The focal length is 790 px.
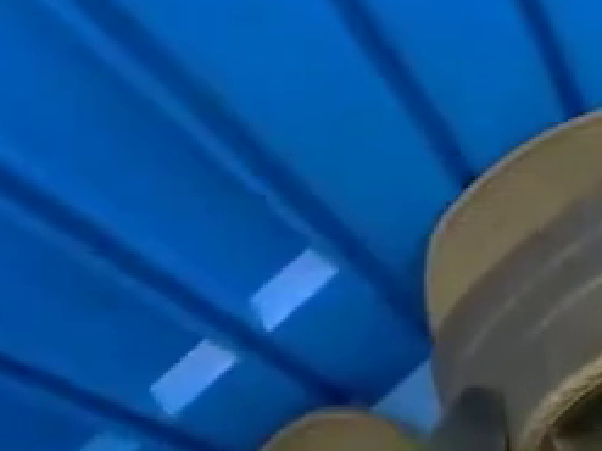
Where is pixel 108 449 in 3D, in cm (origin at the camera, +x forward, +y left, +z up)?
(18.6, 4.3, -5.2)

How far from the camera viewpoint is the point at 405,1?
15.0 cm

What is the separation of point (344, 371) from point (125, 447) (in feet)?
0.190

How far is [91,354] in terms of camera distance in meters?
0.169

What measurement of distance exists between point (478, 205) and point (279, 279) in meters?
0.050

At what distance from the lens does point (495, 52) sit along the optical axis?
168 millimetres

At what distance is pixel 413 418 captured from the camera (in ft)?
0.702

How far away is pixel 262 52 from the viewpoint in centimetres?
14.3

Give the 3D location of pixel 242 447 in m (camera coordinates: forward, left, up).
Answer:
(0.209, 0.015, -0.058)

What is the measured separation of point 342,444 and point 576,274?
0.333 feet

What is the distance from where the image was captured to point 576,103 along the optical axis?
18.9 centimetres

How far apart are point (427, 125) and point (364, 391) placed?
8.2cm

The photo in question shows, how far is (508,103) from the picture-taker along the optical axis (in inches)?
7.05

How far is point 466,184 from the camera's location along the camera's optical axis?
0.189 m

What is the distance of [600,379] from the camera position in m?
0.088

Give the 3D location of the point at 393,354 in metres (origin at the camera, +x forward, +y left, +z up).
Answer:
(0.214, -0.026, -0.036)

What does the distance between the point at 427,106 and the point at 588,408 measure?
0.094m
